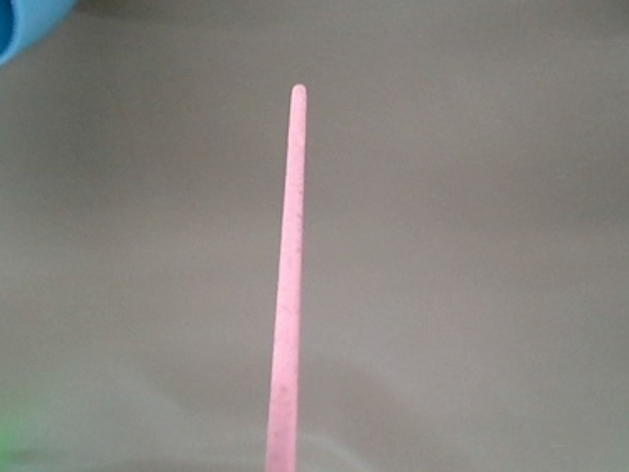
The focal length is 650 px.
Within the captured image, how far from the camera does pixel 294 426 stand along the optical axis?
0.524 feet

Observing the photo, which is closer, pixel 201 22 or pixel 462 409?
pixel 201 22

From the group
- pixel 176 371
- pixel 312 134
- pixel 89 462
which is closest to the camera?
pixel 312 134

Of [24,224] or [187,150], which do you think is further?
[24,224]

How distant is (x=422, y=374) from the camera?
584mm

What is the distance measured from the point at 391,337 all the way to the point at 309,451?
0.595 feet

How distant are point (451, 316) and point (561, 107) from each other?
193mm

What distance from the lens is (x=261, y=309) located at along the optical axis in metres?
0.577

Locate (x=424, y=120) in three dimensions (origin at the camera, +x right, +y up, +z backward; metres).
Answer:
(0.078, 0.080, -0.464)

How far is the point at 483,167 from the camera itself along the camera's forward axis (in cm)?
47.4

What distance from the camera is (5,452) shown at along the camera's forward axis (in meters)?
0.759

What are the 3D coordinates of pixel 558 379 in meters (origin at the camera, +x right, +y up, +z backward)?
(0.217, -0.128, -0.561)

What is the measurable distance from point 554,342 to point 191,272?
321 millimetres

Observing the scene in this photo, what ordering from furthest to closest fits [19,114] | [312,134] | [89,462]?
1. [89,462]
2. [19,114]
3. [312,134]

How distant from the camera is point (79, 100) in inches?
19.86

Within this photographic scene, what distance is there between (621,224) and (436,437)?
277 mm

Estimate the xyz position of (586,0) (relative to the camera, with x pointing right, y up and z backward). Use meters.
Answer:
(0.168, 0.145, -0.407)

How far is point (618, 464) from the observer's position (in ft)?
1.969

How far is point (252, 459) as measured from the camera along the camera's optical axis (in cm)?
68.7

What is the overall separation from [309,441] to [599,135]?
405mm

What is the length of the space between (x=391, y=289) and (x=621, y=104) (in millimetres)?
222

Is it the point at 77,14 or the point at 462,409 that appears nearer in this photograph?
the point at 77,14

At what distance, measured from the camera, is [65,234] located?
572 millimetres
